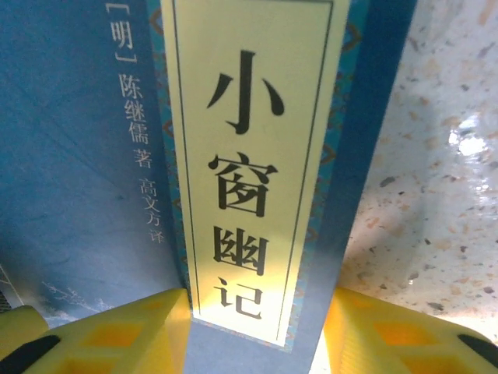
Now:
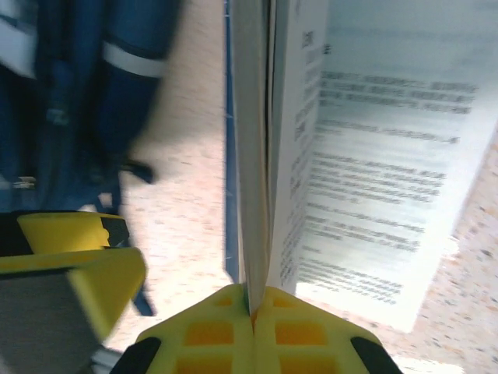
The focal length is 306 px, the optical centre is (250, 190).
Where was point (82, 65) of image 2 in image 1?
out of view
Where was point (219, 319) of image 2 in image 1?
on the gripper
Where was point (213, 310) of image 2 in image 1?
on the gripper
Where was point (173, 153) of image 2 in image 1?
out of view
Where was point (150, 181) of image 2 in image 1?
out of view
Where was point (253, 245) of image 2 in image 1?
moved
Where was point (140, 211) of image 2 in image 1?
out of view
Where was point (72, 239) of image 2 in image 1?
out of view
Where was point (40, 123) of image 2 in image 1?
out of view
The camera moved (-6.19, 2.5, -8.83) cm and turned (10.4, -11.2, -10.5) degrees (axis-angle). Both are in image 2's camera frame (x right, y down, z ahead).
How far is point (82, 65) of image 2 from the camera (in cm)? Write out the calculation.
Same point in image 1: out of view, so can't triangulate
Depth by eye ≈ 19.6 cm
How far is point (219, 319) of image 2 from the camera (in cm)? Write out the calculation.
Same point in image 1: it moves with the camera, so can't triangulate
Depth by eye ≈ 7.1 cm
